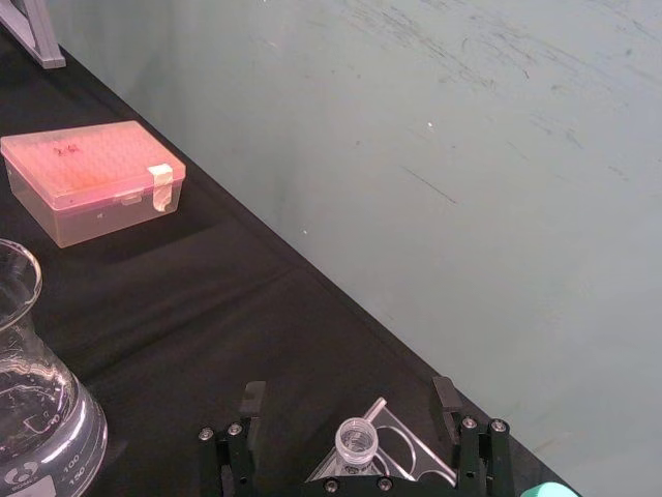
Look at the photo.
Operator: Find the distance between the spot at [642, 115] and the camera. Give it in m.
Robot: 0.493 m
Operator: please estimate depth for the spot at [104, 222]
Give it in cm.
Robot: 34.4 cm
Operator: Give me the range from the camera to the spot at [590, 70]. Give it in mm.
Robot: 508 mm
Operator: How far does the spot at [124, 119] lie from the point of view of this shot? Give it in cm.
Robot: 47.9 cm
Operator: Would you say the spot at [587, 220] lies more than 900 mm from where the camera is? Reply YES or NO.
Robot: NO
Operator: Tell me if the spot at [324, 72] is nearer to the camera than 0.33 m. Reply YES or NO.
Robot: NO
